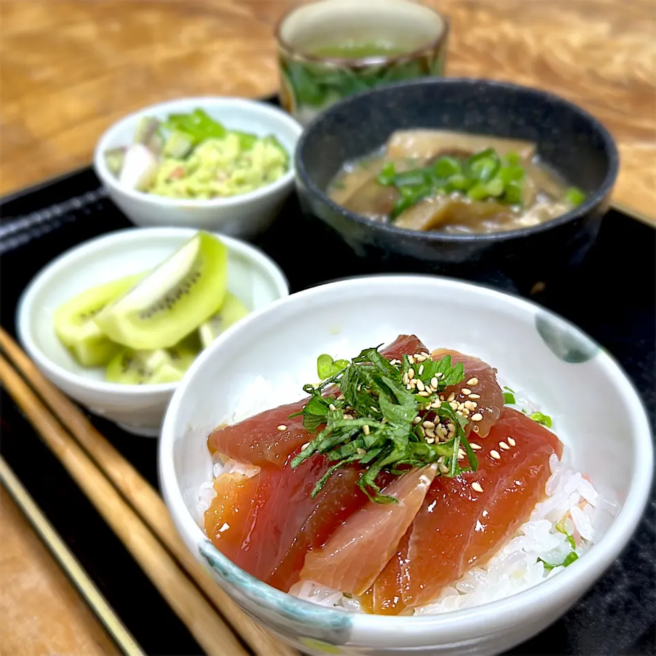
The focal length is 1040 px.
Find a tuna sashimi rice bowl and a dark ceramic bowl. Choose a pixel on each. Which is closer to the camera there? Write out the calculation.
Tuna sashimi rice bowl: at (397, 483), depth ≈ 28.2 cm
Dark ceramic bowl: at (479, 116), depth ≈ 44.8 cm
Compare the depths: 28.2 < 44.8
Closer to the camera: tuna sashimi rice bowl
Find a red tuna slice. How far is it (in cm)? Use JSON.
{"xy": [285, 439], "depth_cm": 29.6}
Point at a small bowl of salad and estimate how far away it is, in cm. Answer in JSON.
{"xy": [200, 165], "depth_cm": 46.2}
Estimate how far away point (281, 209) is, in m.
0.451
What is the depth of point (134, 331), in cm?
37.7
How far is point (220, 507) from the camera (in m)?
0.294
